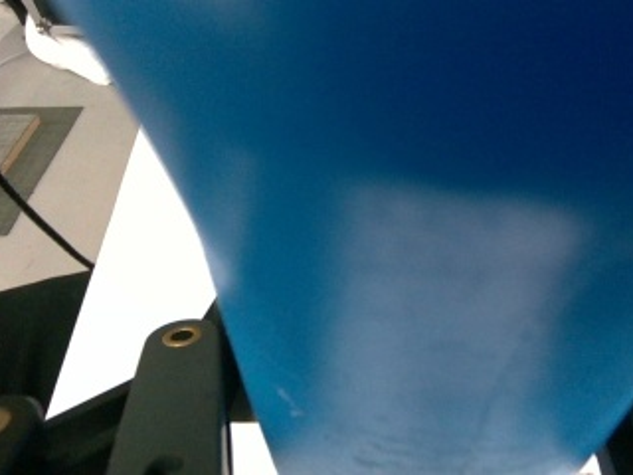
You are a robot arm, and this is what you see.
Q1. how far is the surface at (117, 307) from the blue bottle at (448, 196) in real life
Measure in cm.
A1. Around 24.6 centimeters

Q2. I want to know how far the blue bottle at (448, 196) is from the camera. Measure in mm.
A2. Around 40 millimeters

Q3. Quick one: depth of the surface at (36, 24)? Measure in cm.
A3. Around 196.1 centimeters

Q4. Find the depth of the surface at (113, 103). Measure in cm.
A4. Around 167.3 centimeters

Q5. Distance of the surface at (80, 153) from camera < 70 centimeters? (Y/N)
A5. N

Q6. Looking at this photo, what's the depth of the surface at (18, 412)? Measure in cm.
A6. Around 6.5 centimeters

